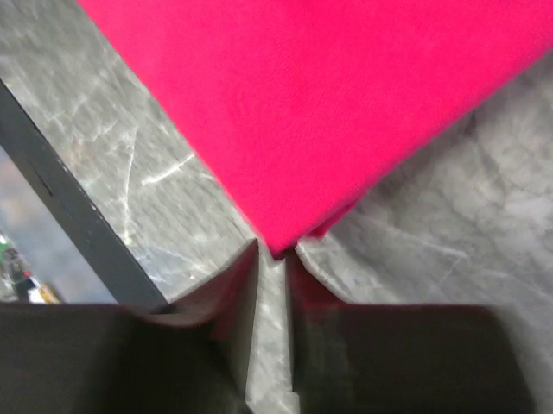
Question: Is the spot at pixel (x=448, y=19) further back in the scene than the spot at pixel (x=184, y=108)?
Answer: Nope.

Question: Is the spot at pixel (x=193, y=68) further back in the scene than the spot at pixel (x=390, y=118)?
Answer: Yep.

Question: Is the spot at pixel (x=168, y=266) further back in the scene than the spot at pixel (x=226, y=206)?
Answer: Yep.

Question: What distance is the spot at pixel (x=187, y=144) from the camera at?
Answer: 207 millimeters.

